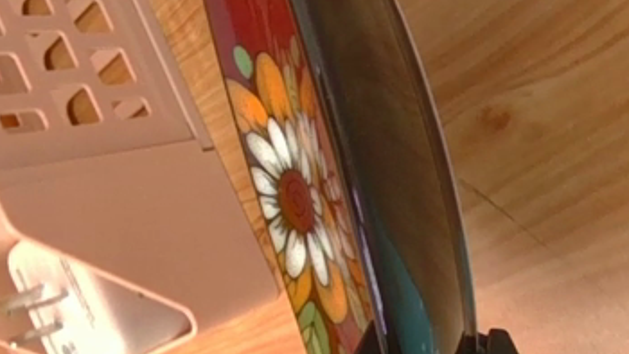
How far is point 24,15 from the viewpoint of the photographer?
28.7 cm

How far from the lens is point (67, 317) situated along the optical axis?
0.938 feet

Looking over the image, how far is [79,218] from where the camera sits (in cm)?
26.3

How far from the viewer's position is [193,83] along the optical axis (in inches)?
12.42

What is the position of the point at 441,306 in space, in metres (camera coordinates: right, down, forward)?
(0.019, 0.019, 0.112)

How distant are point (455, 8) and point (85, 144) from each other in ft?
0.43

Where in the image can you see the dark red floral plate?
[295,162]

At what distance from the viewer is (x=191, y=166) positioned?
303 mm

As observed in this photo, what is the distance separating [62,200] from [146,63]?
0.237 ft

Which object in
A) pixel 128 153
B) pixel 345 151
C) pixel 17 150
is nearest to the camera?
pixel 345 151

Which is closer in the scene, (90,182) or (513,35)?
(513,35)

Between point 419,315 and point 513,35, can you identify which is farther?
point 513,35

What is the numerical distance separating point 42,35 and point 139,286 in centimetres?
9.3

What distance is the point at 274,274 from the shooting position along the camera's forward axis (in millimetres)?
304

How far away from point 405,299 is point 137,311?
182mm

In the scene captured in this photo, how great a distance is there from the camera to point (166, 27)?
1.048ft

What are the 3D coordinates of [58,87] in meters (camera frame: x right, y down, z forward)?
(-0.084, -0.029, 0.283)

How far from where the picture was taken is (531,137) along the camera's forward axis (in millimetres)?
225
